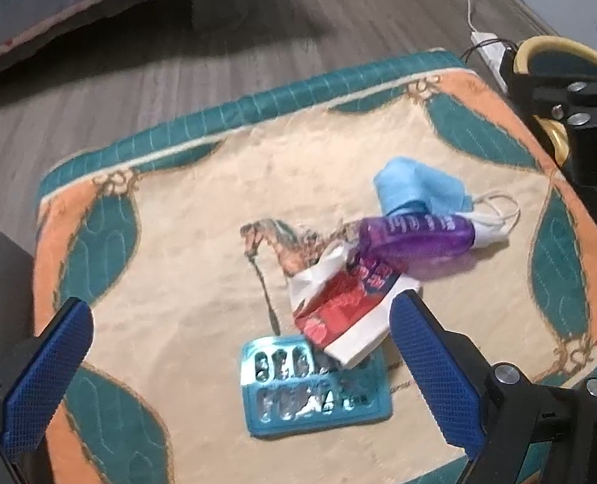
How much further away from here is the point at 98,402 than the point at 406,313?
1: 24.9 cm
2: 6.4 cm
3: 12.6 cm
3
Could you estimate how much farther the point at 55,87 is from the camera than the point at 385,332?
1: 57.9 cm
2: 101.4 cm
1
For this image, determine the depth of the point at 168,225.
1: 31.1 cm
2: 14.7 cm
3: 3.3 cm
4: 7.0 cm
1
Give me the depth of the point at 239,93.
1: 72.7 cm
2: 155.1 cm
1
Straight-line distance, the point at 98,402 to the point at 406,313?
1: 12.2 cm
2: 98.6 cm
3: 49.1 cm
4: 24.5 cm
4
